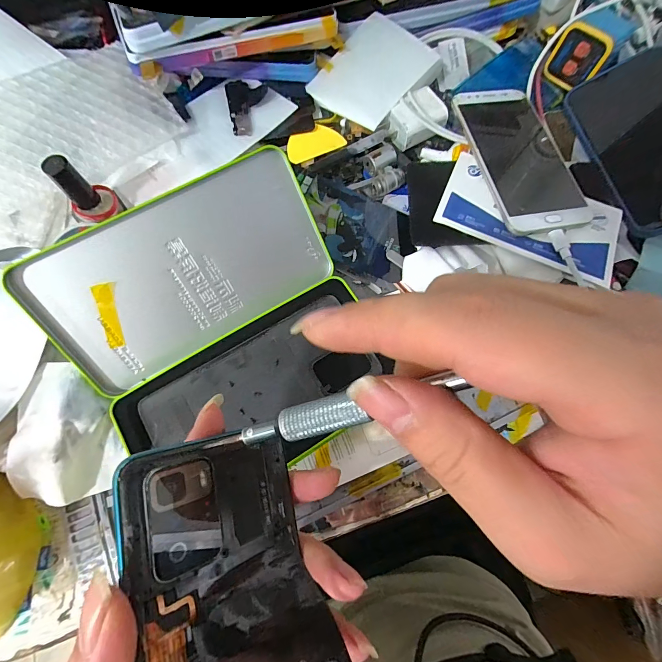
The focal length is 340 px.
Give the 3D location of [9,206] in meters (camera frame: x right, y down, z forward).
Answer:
(-0.237, -0.092, 0.255)

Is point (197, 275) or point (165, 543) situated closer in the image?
point (165, 543)

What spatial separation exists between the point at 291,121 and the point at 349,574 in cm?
34.9

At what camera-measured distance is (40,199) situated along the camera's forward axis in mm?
262

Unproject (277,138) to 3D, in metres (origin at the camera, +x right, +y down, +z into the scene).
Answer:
(-0.049, -0.176, 0.314)

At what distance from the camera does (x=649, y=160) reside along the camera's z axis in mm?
308

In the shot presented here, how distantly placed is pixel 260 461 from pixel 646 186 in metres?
0.395

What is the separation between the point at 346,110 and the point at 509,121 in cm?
20.3

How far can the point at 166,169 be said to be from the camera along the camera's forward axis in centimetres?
29.6

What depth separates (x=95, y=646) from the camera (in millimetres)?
102

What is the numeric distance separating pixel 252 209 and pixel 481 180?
190 millimetres

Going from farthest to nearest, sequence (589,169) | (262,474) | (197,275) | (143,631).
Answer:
(589,169), (197,275), (262,474), (143,631)

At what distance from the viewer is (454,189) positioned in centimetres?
28.2

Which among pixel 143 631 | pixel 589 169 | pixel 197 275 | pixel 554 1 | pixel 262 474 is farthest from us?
pixel 554 1

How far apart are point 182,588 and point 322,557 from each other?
0.209ft

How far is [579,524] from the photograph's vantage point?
0.083 meters

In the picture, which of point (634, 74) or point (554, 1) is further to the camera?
point (554, 1)

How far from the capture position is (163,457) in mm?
133

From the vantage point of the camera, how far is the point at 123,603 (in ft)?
0.360

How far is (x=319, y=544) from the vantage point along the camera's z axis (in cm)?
17.2

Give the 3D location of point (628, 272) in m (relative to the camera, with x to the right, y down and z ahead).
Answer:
(0.248, -0.049, 0.287)

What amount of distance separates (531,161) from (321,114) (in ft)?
0.768

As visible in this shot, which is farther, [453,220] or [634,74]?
[634,74]
